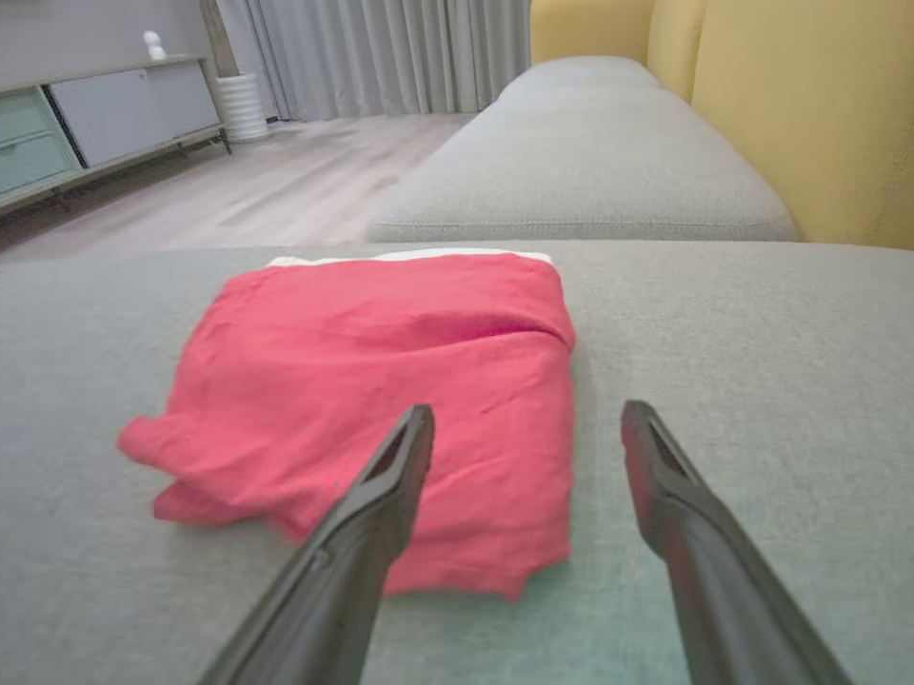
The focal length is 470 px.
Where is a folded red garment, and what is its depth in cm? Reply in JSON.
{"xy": [387, 381], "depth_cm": 17.6}
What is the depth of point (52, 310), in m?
0.342
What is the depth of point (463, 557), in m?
0.150
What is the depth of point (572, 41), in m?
2.342
